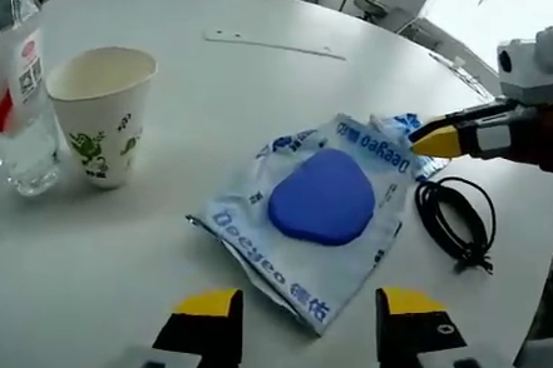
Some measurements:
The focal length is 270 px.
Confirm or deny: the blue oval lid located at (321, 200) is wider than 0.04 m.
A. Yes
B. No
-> A
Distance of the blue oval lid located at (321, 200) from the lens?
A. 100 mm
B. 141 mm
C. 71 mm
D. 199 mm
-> D
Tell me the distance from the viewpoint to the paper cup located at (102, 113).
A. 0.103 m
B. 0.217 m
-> A
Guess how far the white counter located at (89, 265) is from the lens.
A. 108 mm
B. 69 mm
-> A
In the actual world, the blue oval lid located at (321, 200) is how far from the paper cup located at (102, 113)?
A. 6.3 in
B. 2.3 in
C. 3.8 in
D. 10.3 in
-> A
